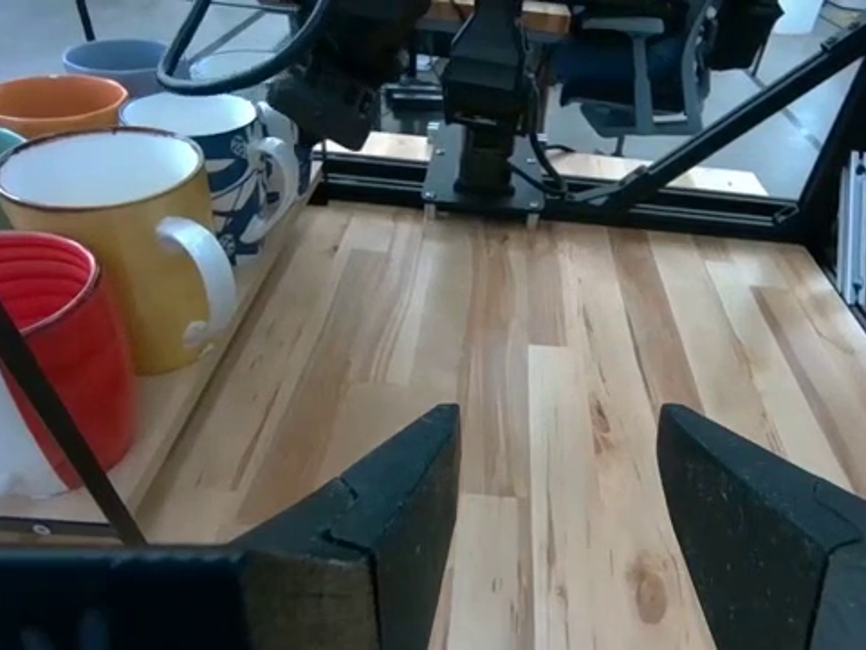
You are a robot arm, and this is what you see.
* **the blue-grey mug @ <215, 120> horizontal offset from tool tip:** Left 0.207 meters
* **hand-cam up/down offset from the gripper's centerline to the blue-grey mug @ <215, 120>:** Up 0.055 meters
* **depth of the blue-grey mug @ <215, 120>:** 0.379 meters
